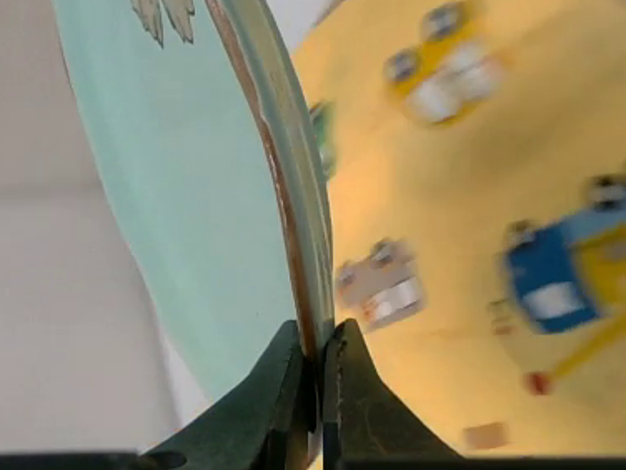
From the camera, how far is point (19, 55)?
From the viewpoint of this photo, point (19, 55) is 73.2 cm away.
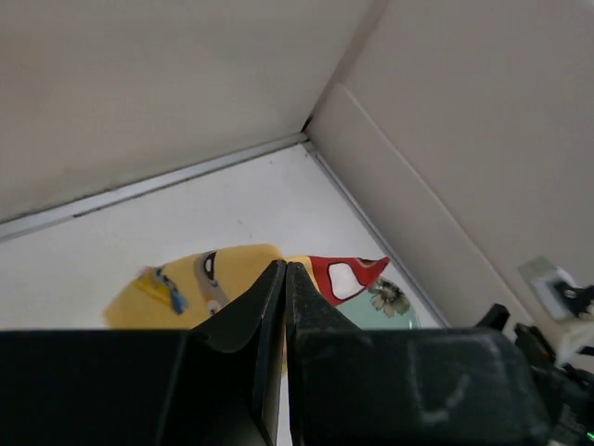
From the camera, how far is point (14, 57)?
From the viewpoint of this photo, point (14, 57) is 35.7 cm away.
